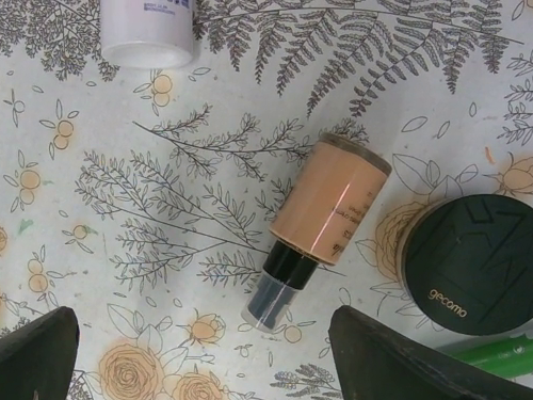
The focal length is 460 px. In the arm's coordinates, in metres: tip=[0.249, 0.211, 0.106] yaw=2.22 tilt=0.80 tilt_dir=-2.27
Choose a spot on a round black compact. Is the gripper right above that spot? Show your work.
Round black compact: at (479, 254)
Going straight down, the gripper lands at: (247, 275)
Error right in the picture ≈ 0.104 m
Error up in the picture ≈ 0.015 m
Picture right, in the arm's axes = (cos(yaw), sin(yaw)) = (cos(2.22), sin(2.22)) = (-0.605, 0.797)
Picture up, in the arm's axes = (-sin(yaw), cos(yaw)) = (-0.797, -0.605)
Move = error right × picture right + error up × picture up = 0.104 × (-0.605, 0.797) + 0.015 × (-0.797, -0.605) = (-0.075, 0.074) m
Target = tip + move = (0.249, 0.211) + (-0.075, 0.074) = (0.174, 0.285) m
Length of the move = √((-0.075)² + 0.074²) = 0.105 m
Lined up (within 0.02 m)? 0.105 ≥ 0.02, so no
